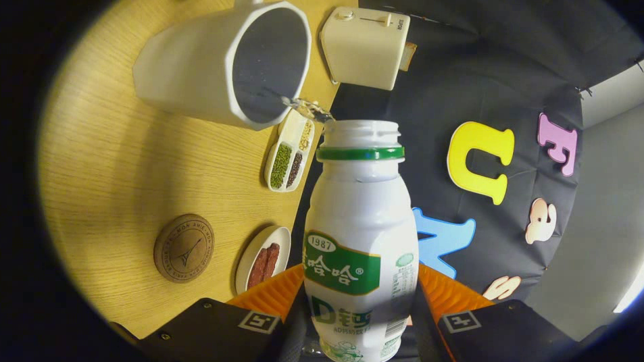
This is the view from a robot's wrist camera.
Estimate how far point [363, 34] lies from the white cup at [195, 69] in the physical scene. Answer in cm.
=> about 35.0 cm
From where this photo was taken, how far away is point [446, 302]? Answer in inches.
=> about 3.0 in
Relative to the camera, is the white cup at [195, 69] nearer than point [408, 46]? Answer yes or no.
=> yes
